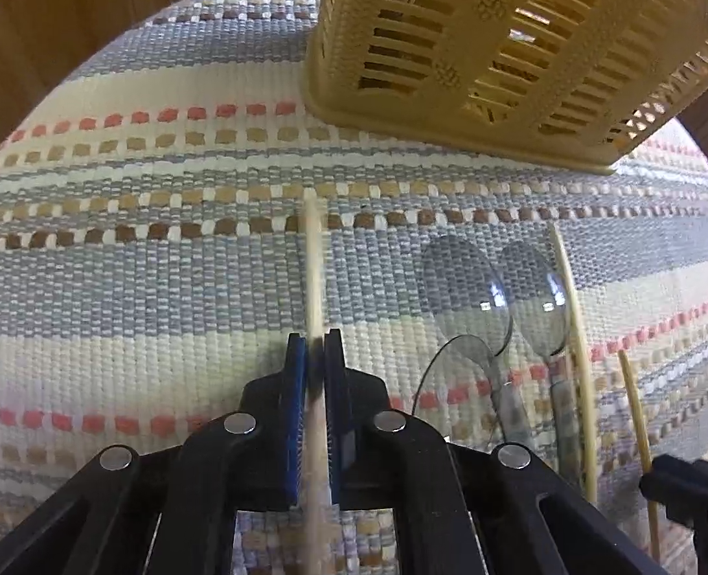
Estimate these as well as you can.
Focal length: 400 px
From the camera, the spot at (596, 274) is more distant than the spot at (102, 94) by 3 centimetres.
The distance between the camera and the spot at (265, 293) comes out to 14 centimetres.
Between the spot at (54, 378) and the spot at (498, 338), the one lying at greater depth is the spot at (498, 338).
The spot at (373, 60) is at a depth of 13 centimetres.
Measured in 3D, the distance from the spot at (596, 274) to the spot at (102, 94) is 25 centimetres.
The z-distance from the camera to the spot at (24, 62) is 25 centimetres.
Measured point to point, the spot at (498, 338) and the spot at (54, 378) are 17 centimetres apart.
From the spot at (265, 293) to the spot at (373, 60) it is 9 centimetres.
